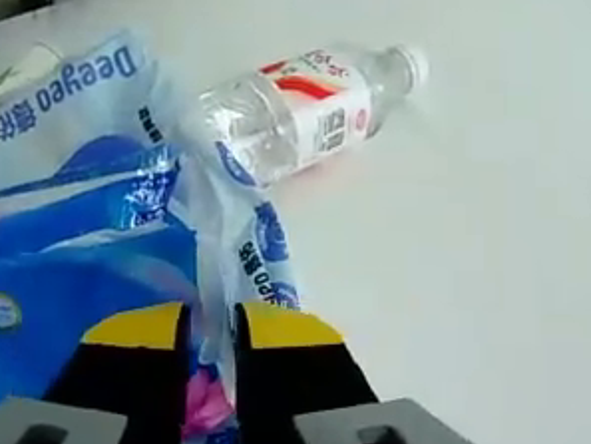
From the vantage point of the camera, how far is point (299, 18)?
1.151ft

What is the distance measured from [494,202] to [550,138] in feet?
0.29

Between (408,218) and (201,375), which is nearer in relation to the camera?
(201,375)

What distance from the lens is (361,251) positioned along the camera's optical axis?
0.21 m

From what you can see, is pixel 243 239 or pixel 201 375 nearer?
pixel 201 375

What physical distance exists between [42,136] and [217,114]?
91mm

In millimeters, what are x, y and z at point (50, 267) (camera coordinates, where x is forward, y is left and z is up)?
(123, 79, -19)

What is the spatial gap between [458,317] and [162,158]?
157 millimetres

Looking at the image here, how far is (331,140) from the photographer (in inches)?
8.67

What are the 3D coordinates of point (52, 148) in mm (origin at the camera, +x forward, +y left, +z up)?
(179, 118, 32)

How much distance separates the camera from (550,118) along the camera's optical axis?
278 millimetres

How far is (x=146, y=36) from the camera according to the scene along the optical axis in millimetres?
332

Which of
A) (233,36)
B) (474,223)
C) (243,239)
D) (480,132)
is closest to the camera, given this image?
(243,239)

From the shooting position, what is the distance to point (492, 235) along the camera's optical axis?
220 millimetres

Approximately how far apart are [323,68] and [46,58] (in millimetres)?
165

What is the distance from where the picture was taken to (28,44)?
32.8 centimetres

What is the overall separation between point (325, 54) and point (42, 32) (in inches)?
12.37

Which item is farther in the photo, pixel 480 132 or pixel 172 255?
pixel 480 132

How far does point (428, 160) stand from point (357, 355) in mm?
129

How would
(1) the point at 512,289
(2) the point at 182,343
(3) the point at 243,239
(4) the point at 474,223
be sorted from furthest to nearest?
(4) the point at 474,223 > (1) the point at 512,289 > (3) the point at 243,239 > (2) the point at 182,343

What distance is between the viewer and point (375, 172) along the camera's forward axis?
245 mm

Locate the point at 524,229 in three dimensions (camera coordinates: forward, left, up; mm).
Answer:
(222, -135, -13)

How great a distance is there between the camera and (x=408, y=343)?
18.6cm
